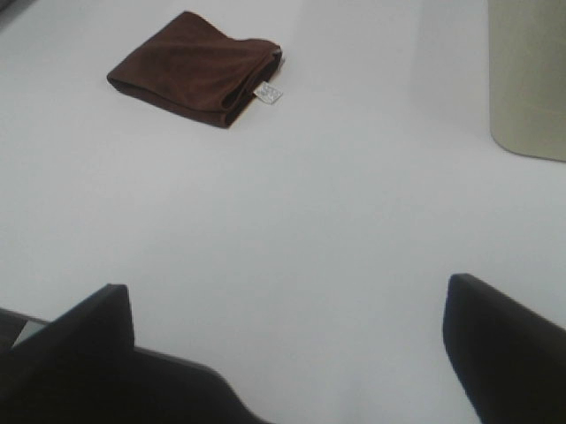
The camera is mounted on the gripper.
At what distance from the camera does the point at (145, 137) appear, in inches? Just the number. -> 18.7
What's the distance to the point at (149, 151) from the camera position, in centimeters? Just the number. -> 46.4
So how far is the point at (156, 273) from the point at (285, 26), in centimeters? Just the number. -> 37.3
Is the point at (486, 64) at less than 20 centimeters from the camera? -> nope
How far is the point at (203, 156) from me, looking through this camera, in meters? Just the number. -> 0.458
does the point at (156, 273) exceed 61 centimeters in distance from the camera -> nope
